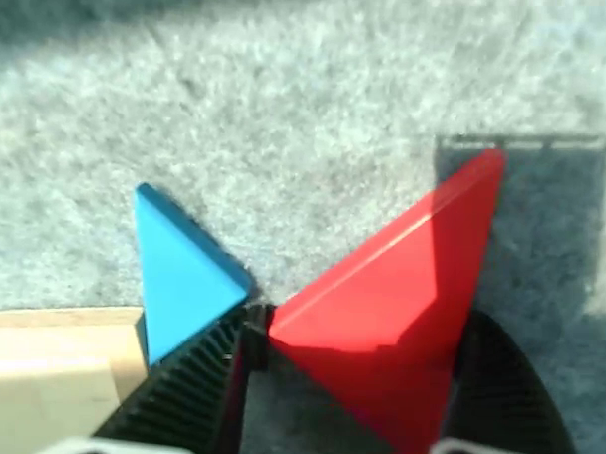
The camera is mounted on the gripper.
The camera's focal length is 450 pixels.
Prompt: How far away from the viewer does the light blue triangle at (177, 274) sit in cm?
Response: 10.5 centimeters

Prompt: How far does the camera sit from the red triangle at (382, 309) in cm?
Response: 10.3 centimeters

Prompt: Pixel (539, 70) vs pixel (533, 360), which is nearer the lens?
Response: pixel (539, 70)

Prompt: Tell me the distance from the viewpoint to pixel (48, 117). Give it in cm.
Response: 10.1 centimeters

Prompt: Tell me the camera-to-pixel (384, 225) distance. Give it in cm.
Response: 10.7 centimeters

